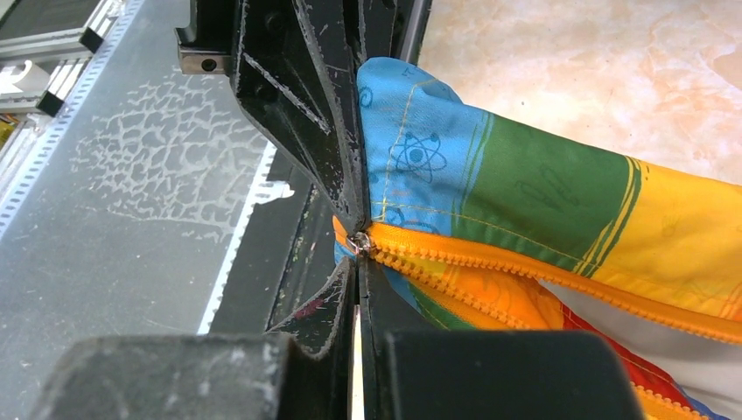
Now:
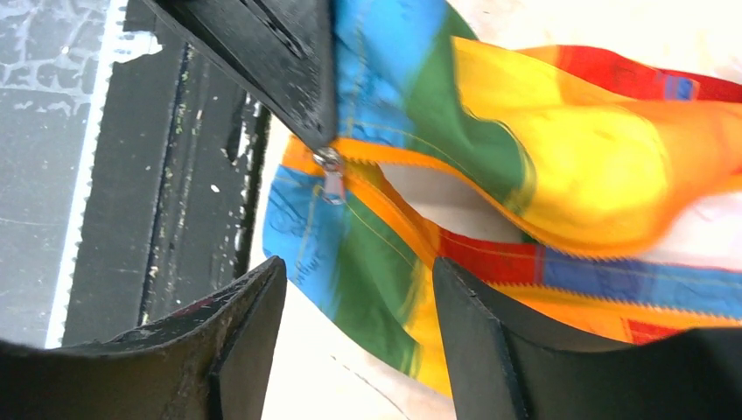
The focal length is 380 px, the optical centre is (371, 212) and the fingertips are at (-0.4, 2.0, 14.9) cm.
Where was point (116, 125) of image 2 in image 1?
[248, 252]
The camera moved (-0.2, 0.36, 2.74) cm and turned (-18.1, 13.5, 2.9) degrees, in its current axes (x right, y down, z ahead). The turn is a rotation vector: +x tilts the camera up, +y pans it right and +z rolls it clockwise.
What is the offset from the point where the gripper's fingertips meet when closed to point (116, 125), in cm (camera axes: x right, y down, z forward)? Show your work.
Match in image 1: (248, 252)
Lens distortion: small, but the parallax is too slight for a reliable depth
Estimated depth ≈ 26.6 cm
Right of the camera ≈ -18.1 cm
Down from the camera ≈ -6.2 cm
From the fingertips = (right, down, depth) − fingertips = (-18.1, -6.2, 26.6) − (-0.4, 2.0, 14.9) = (-17.7, -8.2, 11.7) cm
Between the fingers? no
